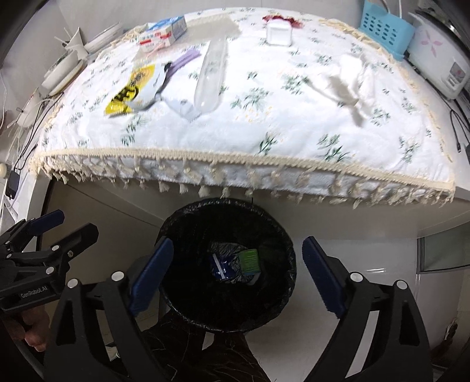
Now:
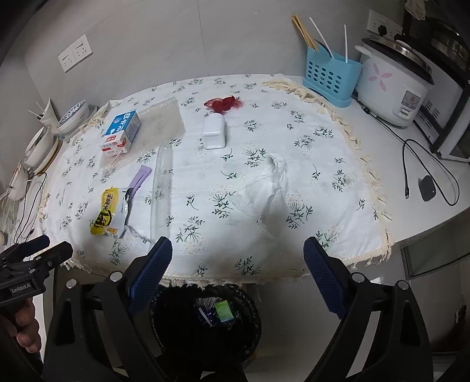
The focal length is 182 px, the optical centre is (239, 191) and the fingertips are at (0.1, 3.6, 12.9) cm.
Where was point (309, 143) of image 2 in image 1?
[374, 68]
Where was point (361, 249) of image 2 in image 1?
[436, 173]
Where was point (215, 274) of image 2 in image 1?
[287, 152]
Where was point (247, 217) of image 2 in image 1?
[327, 98]
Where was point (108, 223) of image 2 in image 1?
[131, 98]
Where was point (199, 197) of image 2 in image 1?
[263, 74]
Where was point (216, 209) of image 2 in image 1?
[286, 86]
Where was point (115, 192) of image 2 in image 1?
[150, 69]
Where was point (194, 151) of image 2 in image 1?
[255, 44]
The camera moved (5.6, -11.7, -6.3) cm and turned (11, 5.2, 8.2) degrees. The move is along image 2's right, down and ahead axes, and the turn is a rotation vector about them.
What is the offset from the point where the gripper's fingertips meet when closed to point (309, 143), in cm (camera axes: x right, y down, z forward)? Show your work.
Match in image 1: (374, 68)
Lens distortion: too large to triangulate
Estimated depth ≈ 32.4 cm
Right of the camera ≈ 13.5 cm
Down from the camera ≈ -9.3 cm
From the fingertips = (right, down, depth) - fingertips = (13.5, -9.3, 32.4) - (0.1, 3.6, 12.9) = (13.4, -12.9, 19.5) cm
Between the fingers? no
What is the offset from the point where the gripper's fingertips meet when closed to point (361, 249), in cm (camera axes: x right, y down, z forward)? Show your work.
Match in image 1: (436, 173)
Lens distortion: too large to triangulate
Estimated depth ≈ 21.4 cm
Right of the camera ≈ 18.0 cm
Down from the camera ≈ 8.5 cm
From the fingertips = (right, down, depth) - fingertips = (18.0, 8.5, 21.4) - (0.1, 3.6, 12.9) = (17.9, 4.9, 8.5) cm
Between the fingers? no
